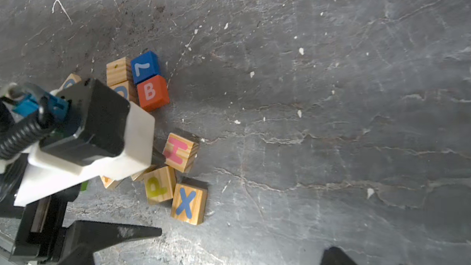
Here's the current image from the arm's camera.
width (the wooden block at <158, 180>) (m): 0.033
